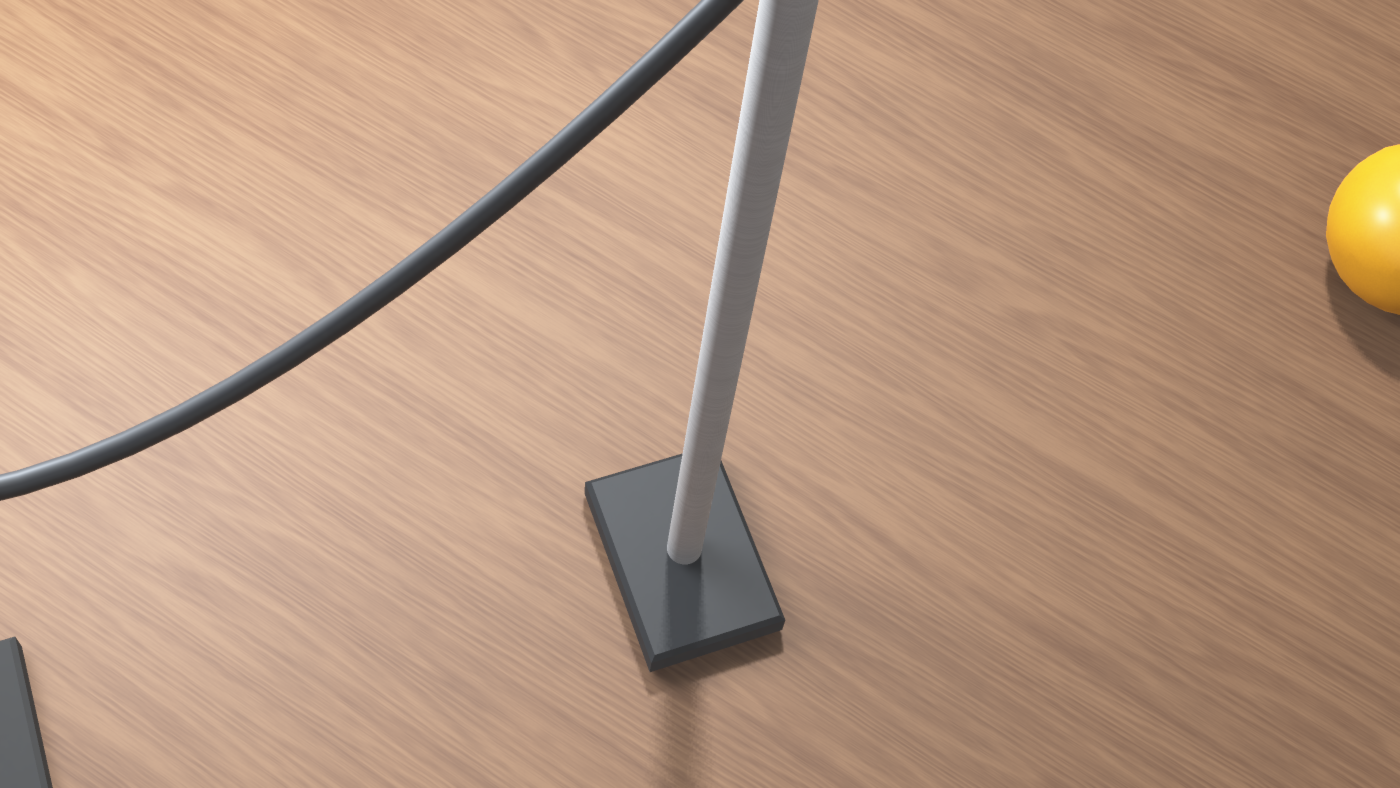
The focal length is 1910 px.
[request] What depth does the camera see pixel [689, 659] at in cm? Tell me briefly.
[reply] Maybe 74.7 cm.
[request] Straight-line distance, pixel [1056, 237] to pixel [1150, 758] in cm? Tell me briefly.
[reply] It comes to 23.9 cm.
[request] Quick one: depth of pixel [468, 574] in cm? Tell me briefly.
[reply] It's 75.8 cm away.
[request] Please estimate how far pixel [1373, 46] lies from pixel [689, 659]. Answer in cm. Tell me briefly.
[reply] My estimate is 45.9 cm.
